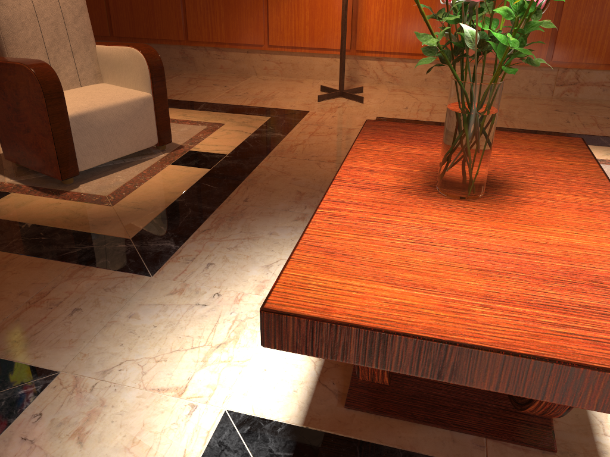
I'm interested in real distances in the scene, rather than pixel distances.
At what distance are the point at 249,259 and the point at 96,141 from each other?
1195 mm

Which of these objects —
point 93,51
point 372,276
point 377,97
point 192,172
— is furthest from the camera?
point 377,97

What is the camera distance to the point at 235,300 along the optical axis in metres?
1.81

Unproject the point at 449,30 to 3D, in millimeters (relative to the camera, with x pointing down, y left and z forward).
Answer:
(-400, -327, 1193)

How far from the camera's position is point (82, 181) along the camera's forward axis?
8.89 ft

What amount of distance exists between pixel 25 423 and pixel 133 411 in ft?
0.87

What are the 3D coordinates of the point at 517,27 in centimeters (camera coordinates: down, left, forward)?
(-36, -43, 106)

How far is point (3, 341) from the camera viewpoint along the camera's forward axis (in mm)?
1609

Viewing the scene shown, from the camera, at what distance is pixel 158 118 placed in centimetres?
301

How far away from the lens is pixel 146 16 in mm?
4988

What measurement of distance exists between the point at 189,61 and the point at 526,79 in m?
3.08

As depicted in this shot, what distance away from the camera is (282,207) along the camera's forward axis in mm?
2457

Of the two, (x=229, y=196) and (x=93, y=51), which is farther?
(x=93, y=51)

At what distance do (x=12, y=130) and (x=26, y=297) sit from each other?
1241 millimetres

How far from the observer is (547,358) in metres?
0.80

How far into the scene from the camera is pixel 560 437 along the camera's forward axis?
4.31ft

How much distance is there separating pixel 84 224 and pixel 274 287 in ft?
5.29

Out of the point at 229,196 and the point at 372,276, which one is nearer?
the point at 372,276

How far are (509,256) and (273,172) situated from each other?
74.4 inches

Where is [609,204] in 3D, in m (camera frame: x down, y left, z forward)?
(-0.01, -0.74, 1.28)

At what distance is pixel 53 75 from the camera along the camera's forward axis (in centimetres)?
245

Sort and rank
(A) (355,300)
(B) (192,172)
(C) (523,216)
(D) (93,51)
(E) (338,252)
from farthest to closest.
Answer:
(D) (93,51) → (B) (192,172) → (C) (523,216) → (E) (338,252) → (A) (355,300)

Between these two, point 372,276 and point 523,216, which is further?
point 523,216
